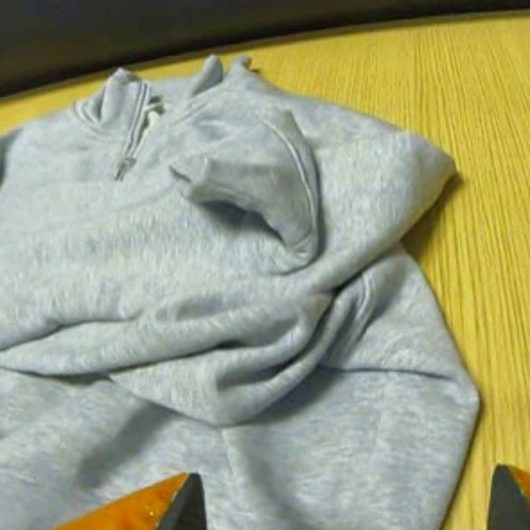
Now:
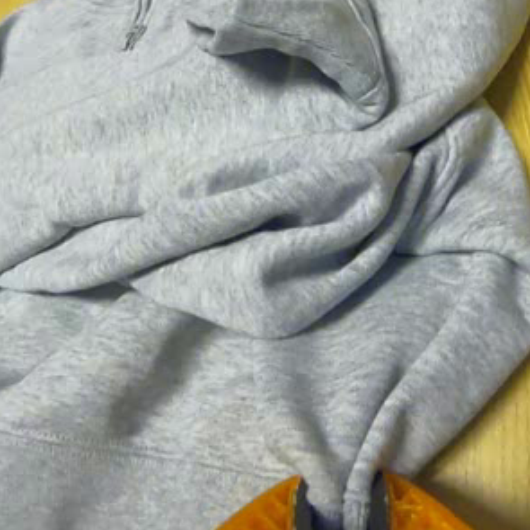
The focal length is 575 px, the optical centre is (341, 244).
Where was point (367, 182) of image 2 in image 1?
[294, 318]
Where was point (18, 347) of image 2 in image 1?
[7, 412]
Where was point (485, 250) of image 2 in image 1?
[381, 372]
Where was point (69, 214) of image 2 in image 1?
[60, 313]
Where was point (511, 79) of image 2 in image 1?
[426, 230]
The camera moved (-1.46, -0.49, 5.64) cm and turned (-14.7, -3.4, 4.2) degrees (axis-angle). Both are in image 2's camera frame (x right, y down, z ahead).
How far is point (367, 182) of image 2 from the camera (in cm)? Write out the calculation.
Same point in image 1: (294, 318)
Lens distortion: too large to triangulate
Estimated depth ≈ 18.6 cm
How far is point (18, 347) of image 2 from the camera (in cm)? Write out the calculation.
Same point in image 1: (7, 412)
Lens distortion: too large to triangulate
Estimated depth ≈ 20.4 cm
